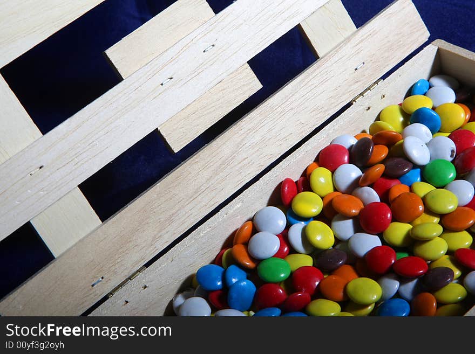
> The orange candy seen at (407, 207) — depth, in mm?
347
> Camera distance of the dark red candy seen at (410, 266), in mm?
329
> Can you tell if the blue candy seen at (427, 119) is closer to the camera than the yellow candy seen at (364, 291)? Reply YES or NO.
NO
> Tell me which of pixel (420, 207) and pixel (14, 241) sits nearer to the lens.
pixel (420, 207)
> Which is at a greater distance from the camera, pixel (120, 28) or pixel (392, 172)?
pixel (120, 28)
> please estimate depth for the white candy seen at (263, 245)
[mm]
348
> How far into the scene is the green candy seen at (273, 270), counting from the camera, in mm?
342
